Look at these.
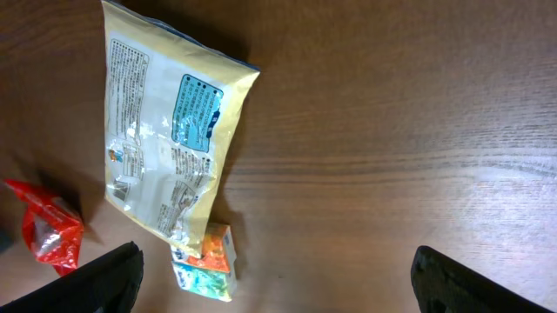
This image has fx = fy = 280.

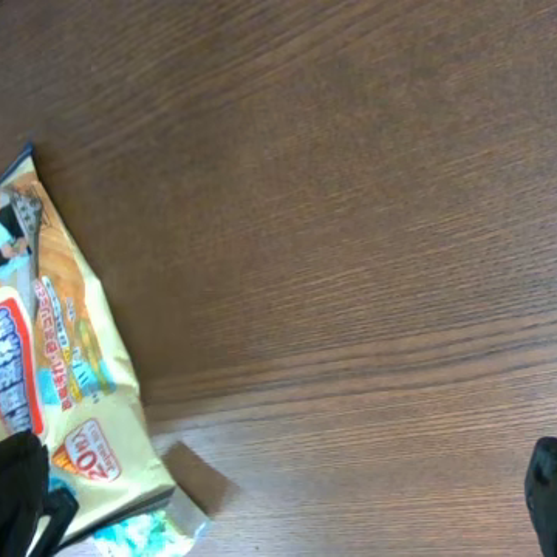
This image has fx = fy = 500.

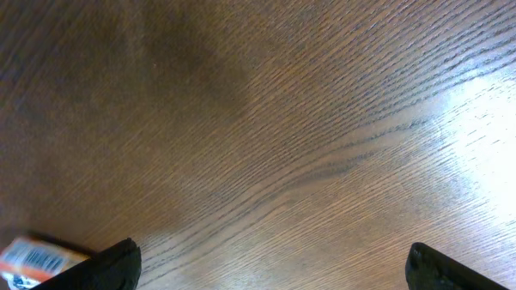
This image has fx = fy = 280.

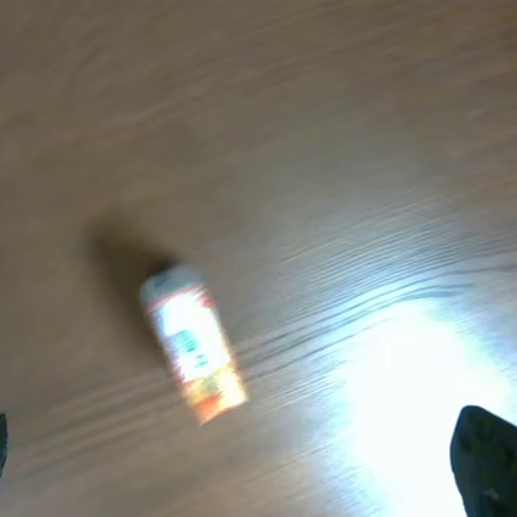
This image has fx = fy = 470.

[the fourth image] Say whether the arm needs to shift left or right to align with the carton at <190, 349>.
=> The answer is left.
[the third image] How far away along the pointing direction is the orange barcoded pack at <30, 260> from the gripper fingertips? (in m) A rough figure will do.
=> The orange barcoded pack at <30, 260> is 0.10 meters ahead.
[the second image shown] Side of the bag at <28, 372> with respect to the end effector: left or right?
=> Pretty sure it's left.
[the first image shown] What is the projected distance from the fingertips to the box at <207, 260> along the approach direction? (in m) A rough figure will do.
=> 0.17 meters in the pointing direction.
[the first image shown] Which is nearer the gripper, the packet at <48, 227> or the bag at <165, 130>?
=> It would be the bag.
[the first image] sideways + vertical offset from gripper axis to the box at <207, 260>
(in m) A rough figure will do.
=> It needs 0.08 meters left and 0.17 meters down.
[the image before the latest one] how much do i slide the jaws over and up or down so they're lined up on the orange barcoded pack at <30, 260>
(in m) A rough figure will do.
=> 0.20 meters left and 0.10 meters down, roughly.
